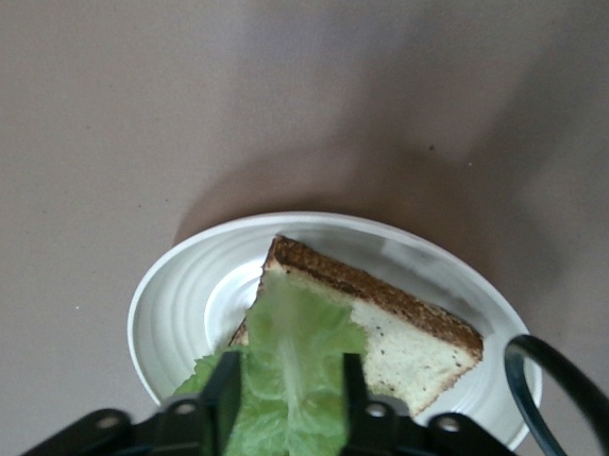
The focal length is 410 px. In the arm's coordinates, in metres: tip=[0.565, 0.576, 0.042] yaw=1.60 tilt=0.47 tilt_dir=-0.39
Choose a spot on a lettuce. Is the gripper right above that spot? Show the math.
Lettuce: pixel (288, 435)
Spot straight below the gripper: (299, 355)
Error right in the picture: about -0.004 m
Error up in the picture: about -0.042 m
Picture right, in the arm's axes = (cos(yaw), sin(yaw)) = (cos(1.60), sin(1.60)) = (-0.029, 1.000)
Picture up, in the arm's axes = (-sin(yaw), cos(yaw)) = (-1.000, -0.029)
Move = error right * picture right + error up * picture up = -0.004 * (-0.029, 1.000) + (-0.042) * (-1.000, -0.029) = (0.042, -0.003) m
New position = tip + move = (0.565, 0.576) + (0.042, -0.003) = (0.607, 0.573) m
Length of the move = sqrt(0.042^2 + (-0.003)^2) = 0.042 m
Lined up (within 0.02 m)? 0.042 >= 0.02, so no
